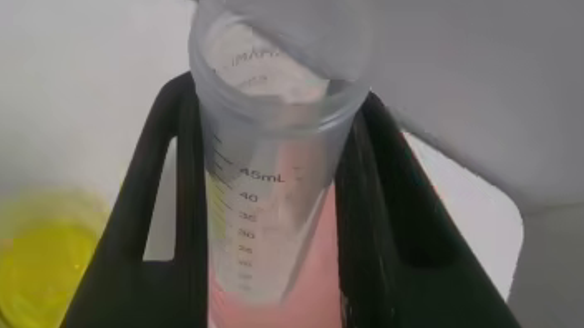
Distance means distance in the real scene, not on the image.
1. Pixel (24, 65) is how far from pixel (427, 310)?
0.323 m.
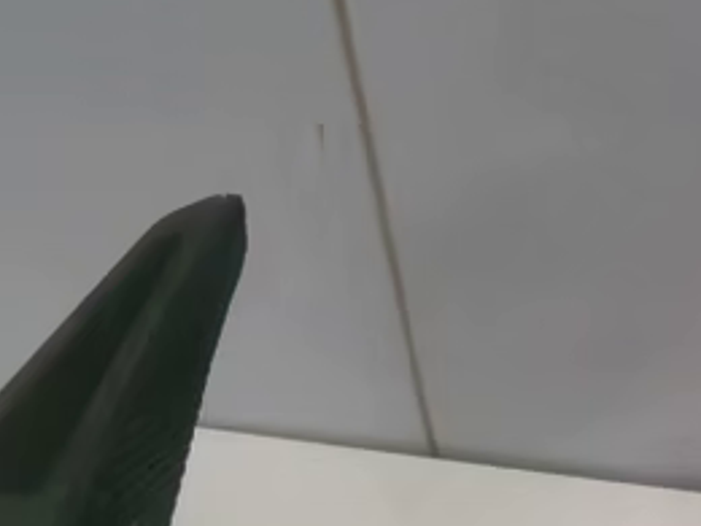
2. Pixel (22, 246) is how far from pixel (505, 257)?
0.245 m.
